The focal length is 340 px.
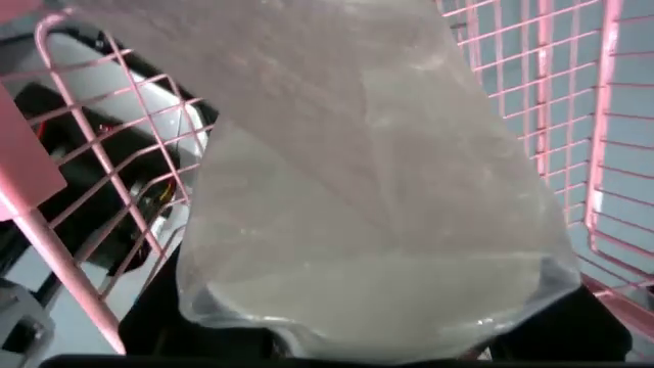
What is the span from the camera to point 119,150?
63.1 cm

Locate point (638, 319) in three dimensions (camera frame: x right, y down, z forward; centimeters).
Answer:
(27.0, 11.5, 28.7)

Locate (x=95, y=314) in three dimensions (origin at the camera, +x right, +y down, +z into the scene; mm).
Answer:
(-110, 62, 160)

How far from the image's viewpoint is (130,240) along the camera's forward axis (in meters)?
0.76

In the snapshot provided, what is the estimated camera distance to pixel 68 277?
15.2 cm

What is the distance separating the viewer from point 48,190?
0.503 feet

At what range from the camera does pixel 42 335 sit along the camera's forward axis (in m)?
0.53

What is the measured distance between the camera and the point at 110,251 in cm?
77.1

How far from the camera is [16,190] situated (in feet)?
0.46

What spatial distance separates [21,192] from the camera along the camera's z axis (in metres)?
0.14

